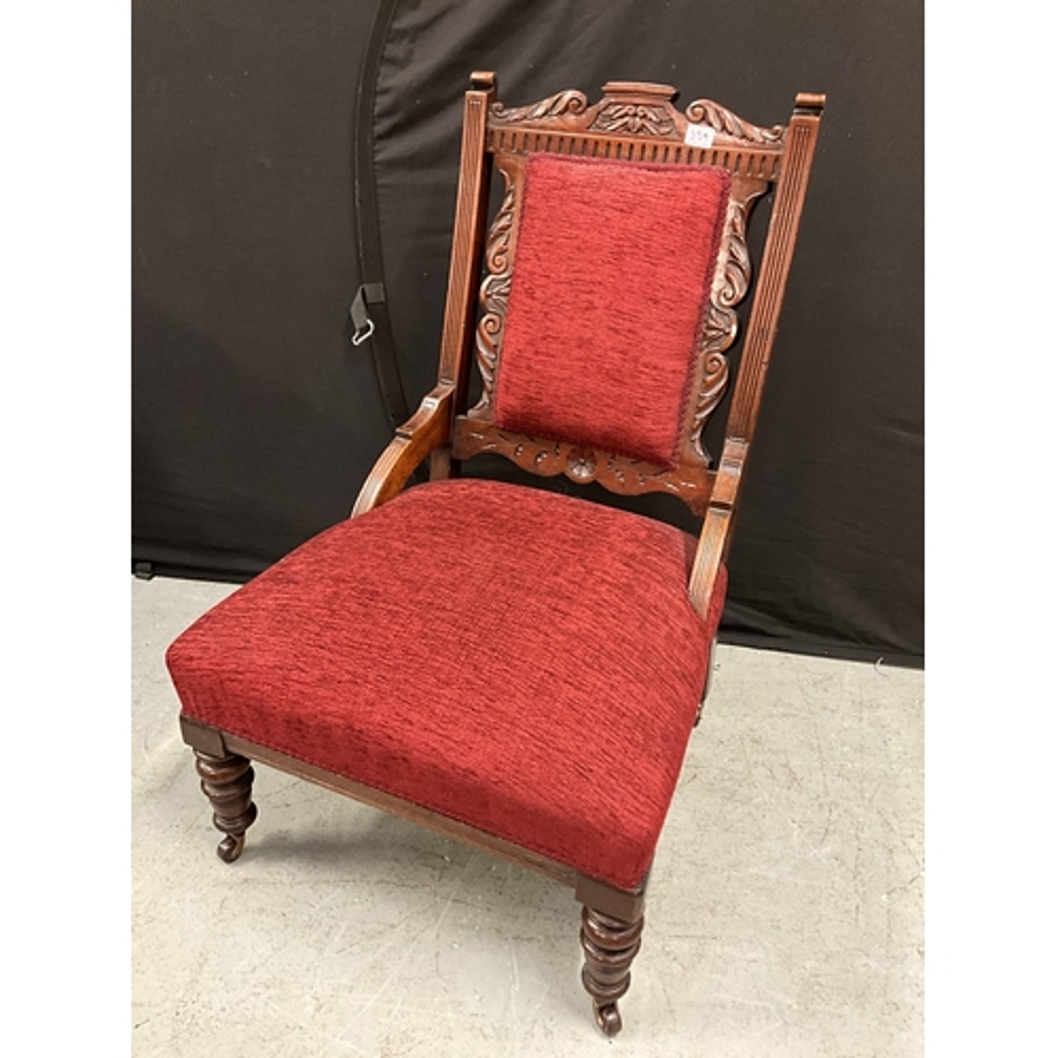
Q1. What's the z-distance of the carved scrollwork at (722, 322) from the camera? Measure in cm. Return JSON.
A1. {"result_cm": 155}

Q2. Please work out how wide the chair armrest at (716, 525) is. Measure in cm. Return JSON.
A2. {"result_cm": 3}

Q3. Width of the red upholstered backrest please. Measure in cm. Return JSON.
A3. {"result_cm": 25}

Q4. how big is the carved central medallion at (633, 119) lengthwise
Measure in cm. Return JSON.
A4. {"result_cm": 10}

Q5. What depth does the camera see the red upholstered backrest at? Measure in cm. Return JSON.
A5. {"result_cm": 157}

